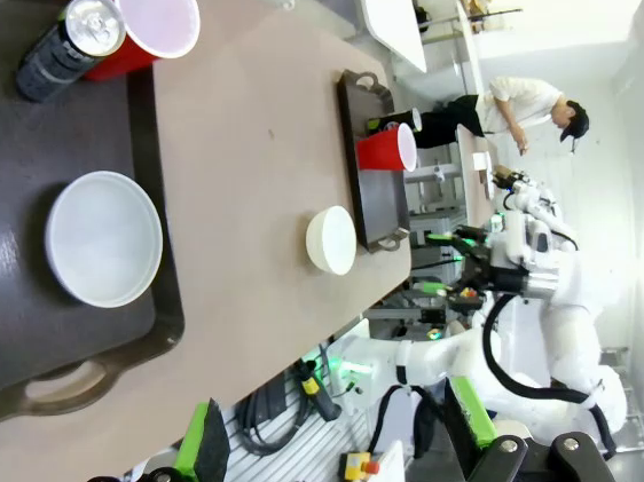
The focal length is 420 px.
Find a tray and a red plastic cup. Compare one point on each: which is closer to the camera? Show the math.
Tray: pixel (20, 334), depth ≈ 29.0 cm
Red plastic cup: pixel (389, 149), depth ≈ 80.0 cm
Compare the depths: 29.0 < 80.0
Answer: tray
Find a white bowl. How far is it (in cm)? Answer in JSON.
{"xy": [103, 241], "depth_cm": 36.1}
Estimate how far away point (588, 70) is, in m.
4.141
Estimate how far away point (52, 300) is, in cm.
32.1
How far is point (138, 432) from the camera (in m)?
0.402
